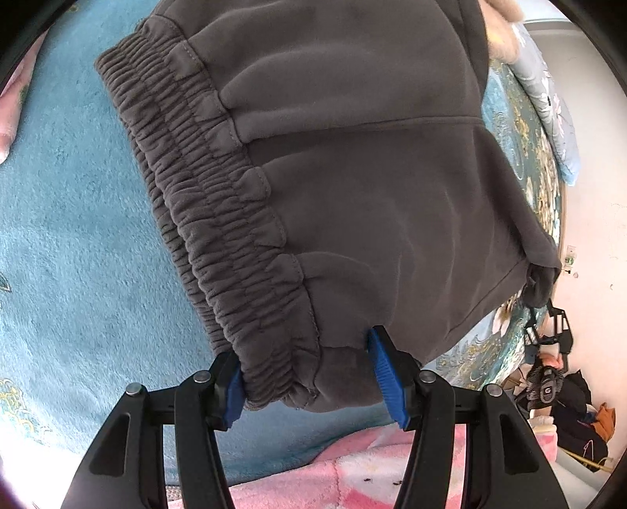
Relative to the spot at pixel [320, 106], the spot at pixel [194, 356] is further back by 2.1 cm.
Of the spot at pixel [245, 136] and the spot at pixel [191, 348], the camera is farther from the spot at pixel [191, 348].
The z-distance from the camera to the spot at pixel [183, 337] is 11.3 cm.
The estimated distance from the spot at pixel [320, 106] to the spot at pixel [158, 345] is 14.8 cm.
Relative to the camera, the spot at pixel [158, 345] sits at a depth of 10.7 cm.
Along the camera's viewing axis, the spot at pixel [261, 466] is 15.4 cm out.
